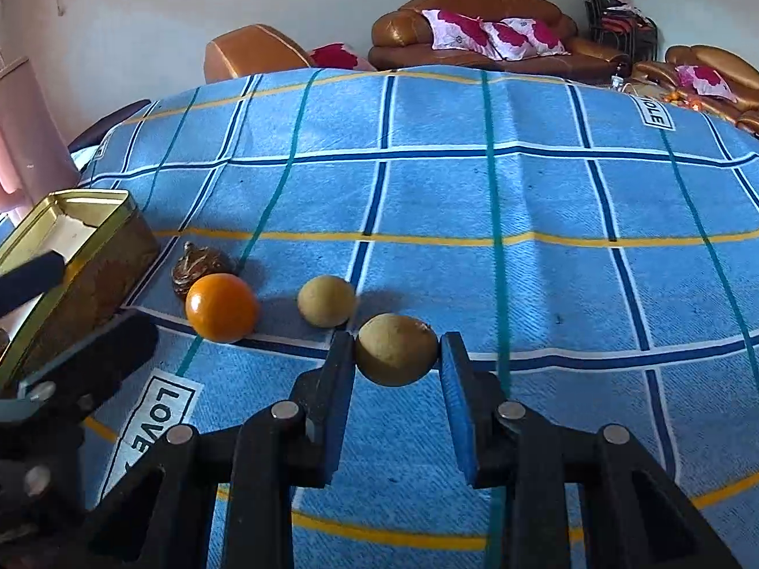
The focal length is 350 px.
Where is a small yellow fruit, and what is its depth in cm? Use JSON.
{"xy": [394, 347], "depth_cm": 11.1}
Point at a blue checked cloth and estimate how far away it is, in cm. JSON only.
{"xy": [660, 282], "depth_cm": 16.3}
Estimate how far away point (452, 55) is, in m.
1.854
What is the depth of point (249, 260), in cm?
21.1
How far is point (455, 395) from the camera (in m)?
0.089
